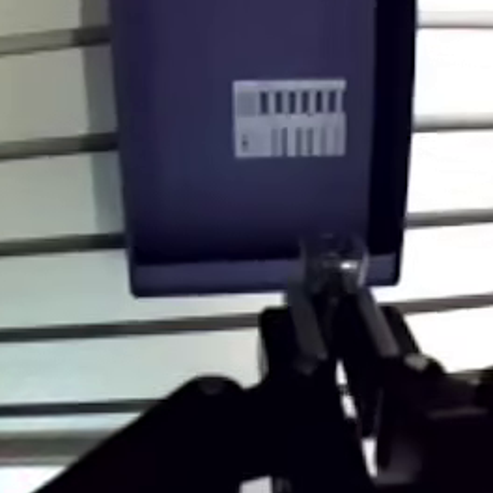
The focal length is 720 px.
What width must the gripper clear to close on the white label at (286,111), in mm?
34 mm
How far is the white label at (286,111) from where the picture was taken, in mm?
315 mm
Estimate the actual length of the white label at (286,111). Report lengths in mm.
50 mm
